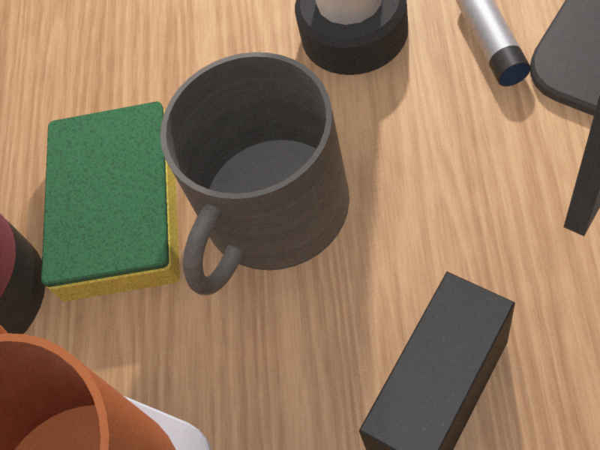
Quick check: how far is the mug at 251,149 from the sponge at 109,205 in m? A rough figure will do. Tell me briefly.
About 0.09 meters.

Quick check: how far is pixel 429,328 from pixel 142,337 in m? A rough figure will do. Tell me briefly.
About 0.17 meters.

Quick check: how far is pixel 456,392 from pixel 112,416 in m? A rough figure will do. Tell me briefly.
About 0.16 meters.

